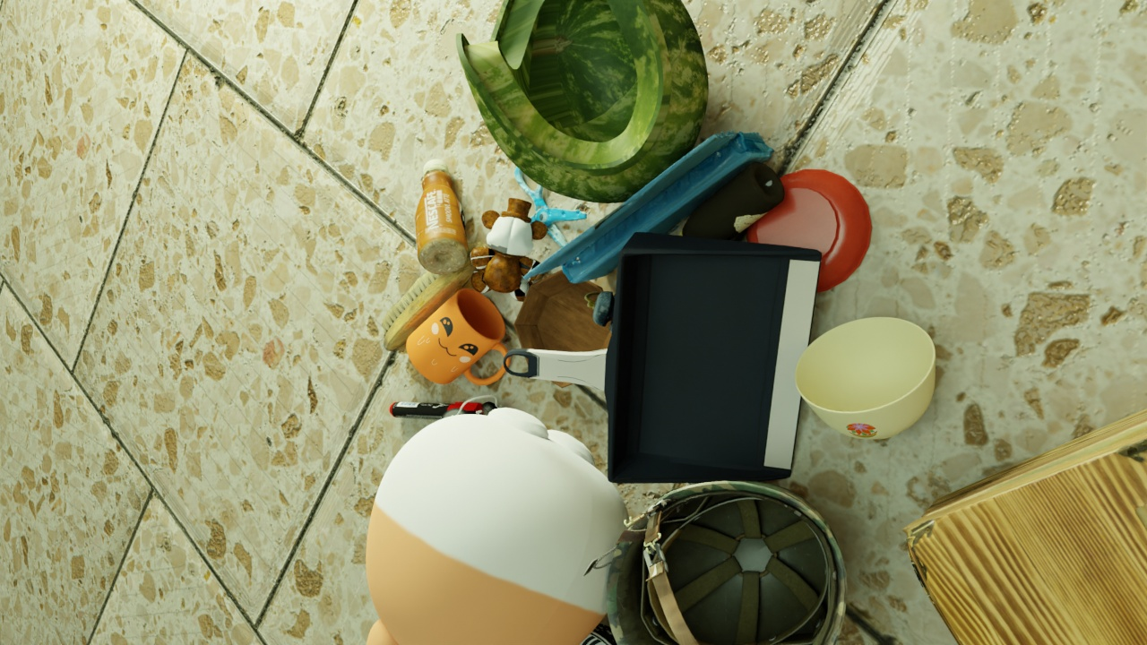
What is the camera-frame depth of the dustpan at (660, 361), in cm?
77.0
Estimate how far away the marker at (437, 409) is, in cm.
105.2
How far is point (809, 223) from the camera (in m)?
0.770
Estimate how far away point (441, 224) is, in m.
0.964
